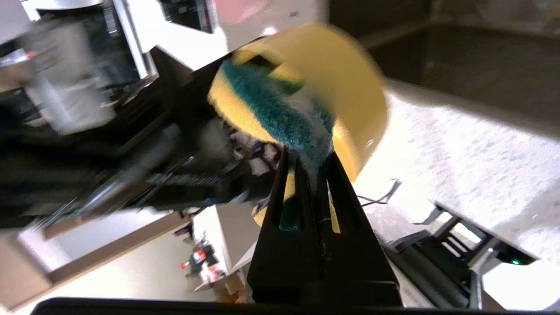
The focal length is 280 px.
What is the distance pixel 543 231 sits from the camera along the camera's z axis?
0.208m

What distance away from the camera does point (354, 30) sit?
332 mm

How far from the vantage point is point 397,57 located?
37.7 centimetres

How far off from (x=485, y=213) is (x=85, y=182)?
1.057 ft

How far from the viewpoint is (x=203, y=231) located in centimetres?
167.4

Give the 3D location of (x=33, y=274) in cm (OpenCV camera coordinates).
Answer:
(-234.8, 113.2, 265.1)

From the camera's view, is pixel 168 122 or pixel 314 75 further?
pixel 168 122

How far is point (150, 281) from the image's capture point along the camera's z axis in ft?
11.432

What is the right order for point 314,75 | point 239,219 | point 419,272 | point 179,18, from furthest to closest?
1. point 239,219
2. point 179,18
3. point 419,272
4. point 314,75

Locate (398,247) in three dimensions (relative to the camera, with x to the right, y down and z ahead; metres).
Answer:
(0.215, 0.167, 0.514)

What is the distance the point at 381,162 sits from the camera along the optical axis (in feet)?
1.027

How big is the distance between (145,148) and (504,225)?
0.293 metres

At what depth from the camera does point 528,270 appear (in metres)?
0.838

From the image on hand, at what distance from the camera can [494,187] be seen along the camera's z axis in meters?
0.224

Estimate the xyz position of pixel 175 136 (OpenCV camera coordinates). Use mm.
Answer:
(-77, -14, 205)

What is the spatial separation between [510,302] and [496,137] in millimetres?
1037

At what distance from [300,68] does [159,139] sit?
0.121 meters

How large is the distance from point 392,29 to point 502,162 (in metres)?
0.230

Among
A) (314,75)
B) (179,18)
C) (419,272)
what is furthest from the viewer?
(179,18)

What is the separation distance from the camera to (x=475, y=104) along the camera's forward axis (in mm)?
222

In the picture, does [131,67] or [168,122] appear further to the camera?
[131,67]

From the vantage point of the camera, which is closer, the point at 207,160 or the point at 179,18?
the point at 207,160

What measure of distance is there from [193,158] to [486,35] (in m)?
0.387
